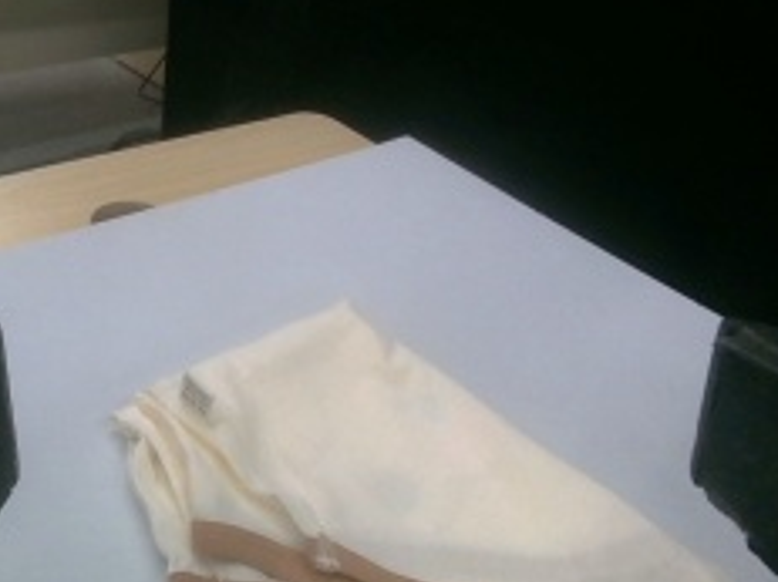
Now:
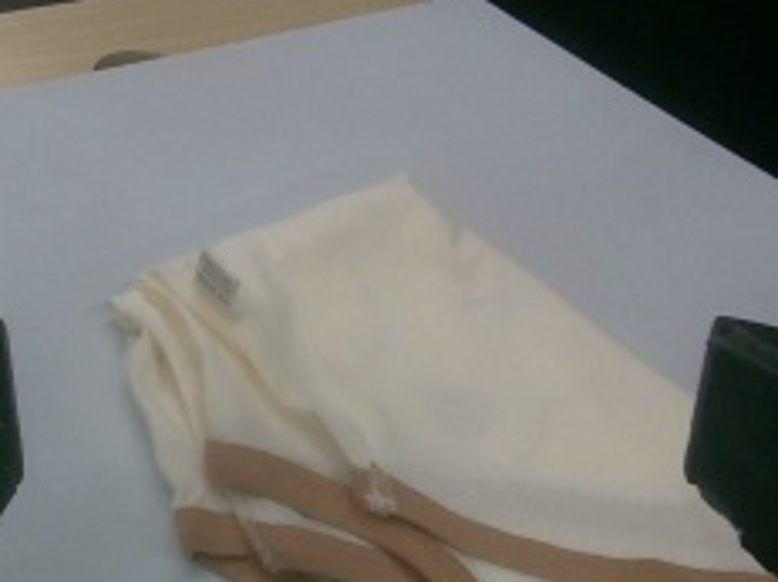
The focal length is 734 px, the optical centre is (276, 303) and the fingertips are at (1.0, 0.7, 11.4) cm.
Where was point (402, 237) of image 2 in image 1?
[345, 352]
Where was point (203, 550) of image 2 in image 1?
out of view
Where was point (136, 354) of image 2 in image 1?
[135, 456]
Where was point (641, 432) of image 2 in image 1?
[537, 503]
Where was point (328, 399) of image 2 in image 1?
[287, 485]
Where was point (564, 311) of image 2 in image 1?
[477, 408]
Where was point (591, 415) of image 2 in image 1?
[498, 490]
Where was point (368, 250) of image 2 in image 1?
[318, 365]
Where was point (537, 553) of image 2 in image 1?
out of view
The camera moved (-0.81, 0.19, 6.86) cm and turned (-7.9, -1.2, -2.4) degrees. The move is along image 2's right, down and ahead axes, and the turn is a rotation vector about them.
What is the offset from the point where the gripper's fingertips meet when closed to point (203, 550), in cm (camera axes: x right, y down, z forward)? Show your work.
Same point in image 1: out of view, so can't triangulate
Estimated depth ≈ 18.5 cm
Right of the camera = (x - centre x) × depth / focal length = (203 - 276) × 18.5 / 734 = -1.8 cm
Down from the camera = (y - centre y) × depth / focal length = (550 - 303) × 18.5 / 734 = 6.2 cm
Offset = (right, down, depth) - fingertips = (-1.8, 6.2, 18.5) - (1.0, 0.7, 11.4) = (-2.8, 5.5, 7.1) cm
Between the fingers? no
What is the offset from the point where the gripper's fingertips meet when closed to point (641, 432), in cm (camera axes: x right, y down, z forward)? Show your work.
Same point in image 1: (537, 503)
Lens distortion: small
Without the rotation = (537, 503) rotated by (7.9, 1.2, 2.4) degrees = (540, 409)
Disparity in x = 540 - 641 = -101 px
Pixels from centre = 540 - 276 = 264 px
Depth = (focal length × move right - pixels from centre × move ahead) / disparity = (734 × (-0.81) - 264 × 6.86) / (-101) = (-594.54 - 1811.04) / (-101) = -2405.58 / (-101) = 23.8 cm
Right of the camera = (x - centre x) × depth / focal length = (641 - 276) × 23.8 / 734 = 11.8 cm
Down from the camera = (y - centre y) × depth / focal length = (432 - 303) × 23.8 / 734 = 4.2 cm
Offset = (right, down, depth) - fingertips = (11.8, 4.2, 23.8) - (1.0, 0.7, 11.4) = (10.8, 3.5, 12.4) cm
Between the fingers? no
